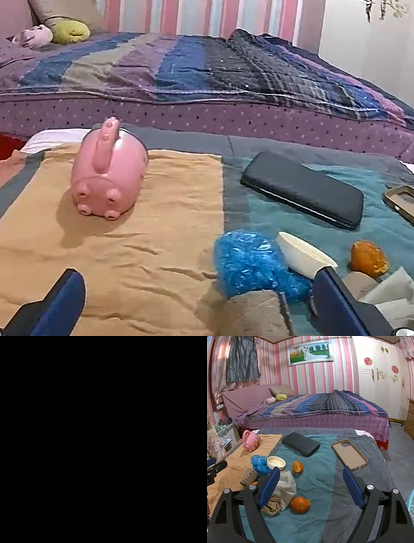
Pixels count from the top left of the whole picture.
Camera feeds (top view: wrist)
In camera coordinates, the spot at pixel [283, 263] has a depth of 22.8 cm.
Seen from the camera, the pink piggy bank seen at [108, 175] lies at a depth of 28.2 cm.
Of the spot at pixel [170, 6] and the crumpled blue plastic bag seen at [251, 265], the shallower in depth is the crumpled blue plastic bag seen at [251, 265].
The depth of the white tub seen at [305, 254] is 23.6 cm.
The distance between the lens and the white tissue seen at [396, 298] is 19.6 cm.
The image puts the spot at pixel [100, 273] at a depth of 23.6 cm.
